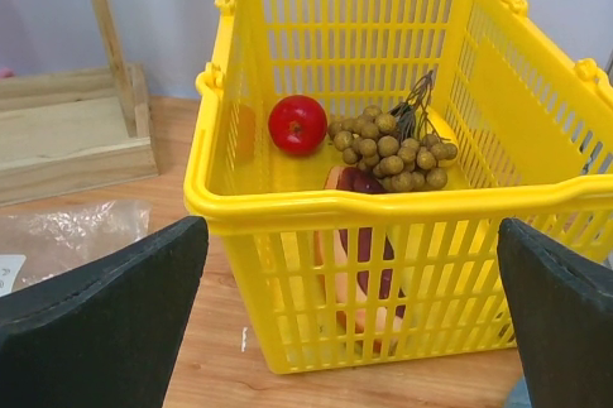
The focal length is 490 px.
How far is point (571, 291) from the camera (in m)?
0.096
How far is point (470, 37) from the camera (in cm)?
64.0
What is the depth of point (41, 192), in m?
0.590
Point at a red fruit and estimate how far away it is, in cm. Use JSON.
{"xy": [297, 121], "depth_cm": 64.4}
